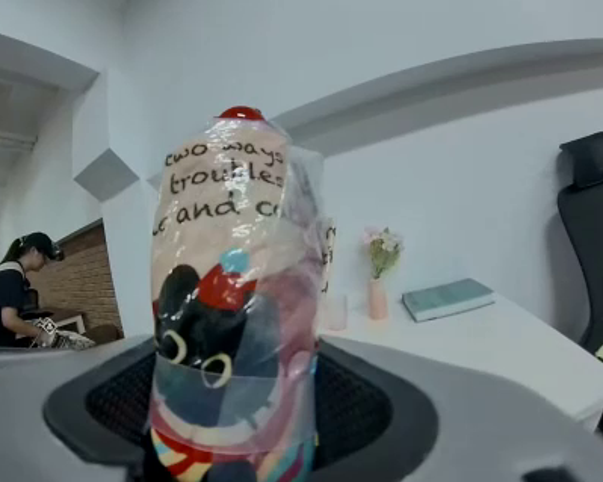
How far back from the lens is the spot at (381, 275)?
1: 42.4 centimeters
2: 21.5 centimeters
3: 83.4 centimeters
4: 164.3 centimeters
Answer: 3: 83.4 centimeters
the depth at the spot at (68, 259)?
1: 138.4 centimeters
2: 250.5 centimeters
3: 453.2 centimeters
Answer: 1: 138.4 centimeters
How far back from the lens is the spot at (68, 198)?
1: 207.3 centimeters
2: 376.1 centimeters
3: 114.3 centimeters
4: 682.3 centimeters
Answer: 3: 114.3 centimeters
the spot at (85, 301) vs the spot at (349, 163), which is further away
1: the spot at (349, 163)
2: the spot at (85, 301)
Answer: 2: the spot at (85, 301)
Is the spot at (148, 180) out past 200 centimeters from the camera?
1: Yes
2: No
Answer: 2: No
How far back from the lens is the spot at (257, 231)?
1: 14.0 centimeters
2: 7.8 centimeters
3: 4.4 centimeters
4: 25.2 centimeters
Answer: 2: 7.8 centimeters
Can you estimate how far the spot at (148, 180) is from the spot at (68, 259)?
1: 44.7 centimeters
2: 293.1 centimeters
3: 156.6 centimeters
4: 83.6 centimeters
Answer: 3: 156.6 centimeters
